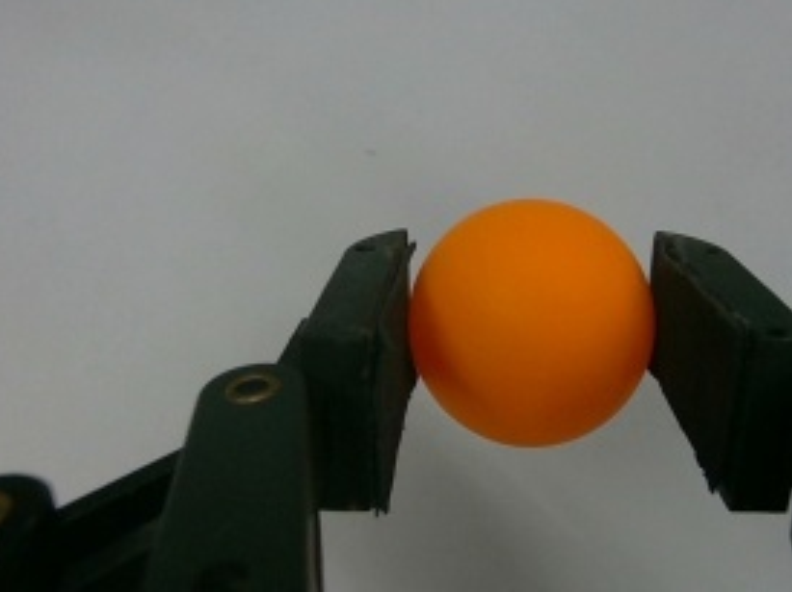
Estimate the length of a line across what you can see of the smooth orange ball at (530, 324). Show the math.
Real size ≈ 3.4 cm
Endpoints: (530, 200), (530, 446)
Size in the image = 446 - 200 = 246 px
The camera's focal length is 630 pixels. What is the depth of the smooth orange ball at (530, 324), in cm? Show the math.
Depth = focal length × real size / size in the image = 630 × 3.4 / 246 = 8.7 cm
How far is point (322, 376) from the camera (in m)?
0.071
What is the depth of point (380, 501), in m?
0.075
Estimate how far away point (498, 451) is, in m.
0.161
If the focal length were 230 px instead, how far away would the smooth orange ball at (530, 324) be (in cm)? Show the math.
Depth = focal length × real size / size in the image = 230 × 3.4 / 246 = 3.2 cm
